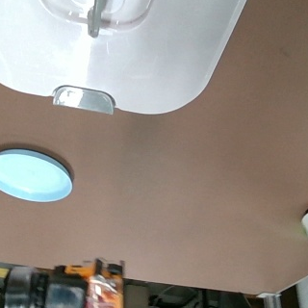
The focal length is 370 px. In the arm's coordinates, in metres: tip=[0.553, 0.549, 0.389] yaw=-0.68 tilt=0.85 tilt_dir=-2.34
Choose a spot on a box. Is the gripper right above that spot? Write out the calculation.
Box: at (145, 59)
Going straight down, the gripper lands at: (151, 0)
Error right in the picture ~ -0.003 m
Error up in the picture ~ -0.057 m
Picture right, in the arm's axes = (cos(yaw), sin(yaw)) = (cos(-0.68), sin(-0.68)) = (0.778, -0.629)
Picture up, in the arm's axes = (-sin(yaw), cos(yaw)) = (0.629, 0.778)
Move = error right * picture right + error up * picture up = -0.003 * (0.778, -0.629) + (-0.057) * (0.629, 0.778) = (-0.038, -0.042) m
New position = tip + move = (0.553, 0.549) + (-0.038, -0.042) = (0.515, 0.507) m
Distance to move = sqrt((-0.038)**2 + (-0.042)**2) = 0.057 m
Lined up (within 0.02 m)? 0.057 >= 0.02, so no
